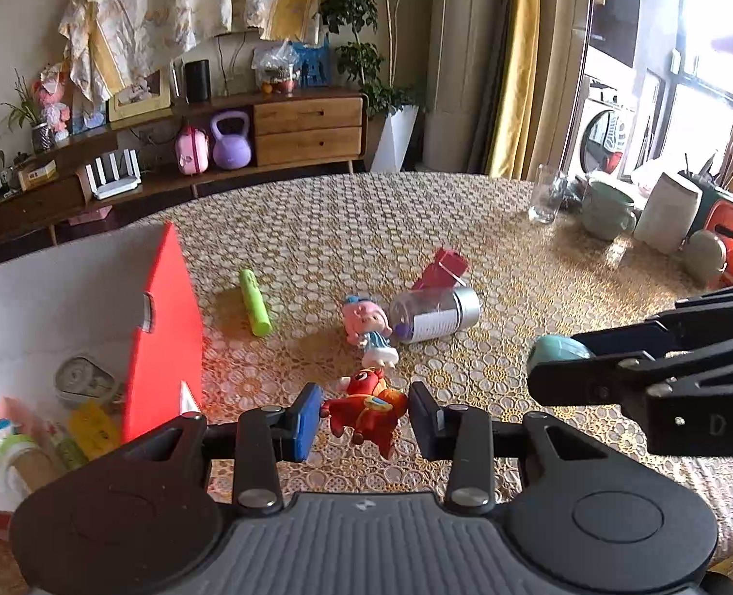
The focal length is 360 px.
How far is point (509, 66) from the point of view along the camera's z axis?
1.31m

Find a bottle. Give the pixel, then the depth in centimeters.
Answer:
(436, 314), 28.2 centimeters

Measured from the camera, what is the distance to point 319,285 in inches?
14.22

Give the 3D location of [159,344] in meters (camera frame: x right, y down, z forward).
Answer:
(-0.112, 0.025, 0.173)

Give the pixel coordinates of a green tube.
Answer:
(253, 301)

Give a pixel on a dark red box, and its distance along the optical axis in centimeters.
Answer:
(440, 267), 32.0 centimeters

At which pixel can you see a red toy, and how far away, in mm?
[366,413], 138 mm

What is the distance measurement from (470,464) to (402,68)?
1.96 metres

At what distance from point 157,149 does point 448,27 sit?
156.9 centimetres

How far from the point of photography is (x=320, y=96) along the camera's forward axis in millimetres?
1432

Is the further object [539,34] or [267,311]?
[539,34]

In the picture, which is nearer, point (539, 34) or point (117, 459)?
point (117, 459)

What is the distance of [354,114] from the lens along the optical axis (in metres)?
1.53

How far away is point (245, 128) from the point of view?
55.90 inches

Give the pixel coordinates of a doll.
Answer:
[368,328]

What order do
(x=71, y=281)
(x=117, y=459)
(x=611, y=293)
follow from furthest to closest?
(x=611, y=293)
(x=71, y=281)
(x=117, y=459)

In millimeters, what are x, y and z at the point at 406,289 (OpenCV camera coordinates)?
(40, -8, 362)

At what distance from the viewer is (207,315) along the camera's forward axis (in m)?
0.32

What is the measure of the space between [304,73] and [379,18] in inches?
18.72

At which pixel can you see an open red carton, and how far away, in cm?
[164,330], 18.7 cm

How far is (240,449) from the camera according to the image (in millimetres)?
79

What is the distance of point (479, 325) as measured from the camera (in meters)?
0.33

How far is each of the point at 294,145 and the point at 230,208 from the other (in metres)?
1.18
